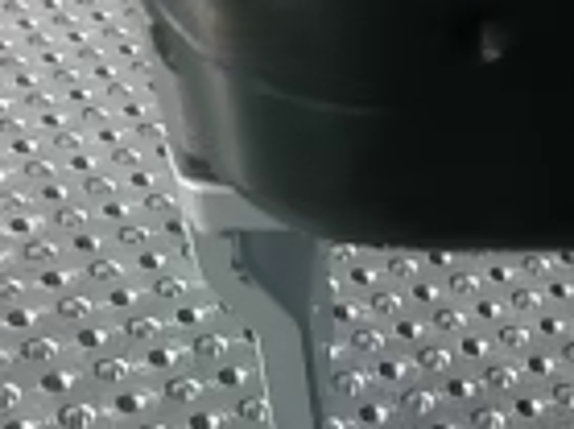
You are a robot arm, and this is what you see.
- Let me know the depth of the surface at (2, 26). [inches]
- ~19.7 inches
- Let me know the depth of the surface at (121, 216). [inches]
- ~15.8 inches
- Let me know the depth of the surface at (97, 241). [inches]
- ~15.4 inches
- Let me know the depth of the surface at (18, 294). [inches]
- ~14.3 inches
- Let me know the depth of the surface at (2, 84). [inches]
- ~18.2 inches
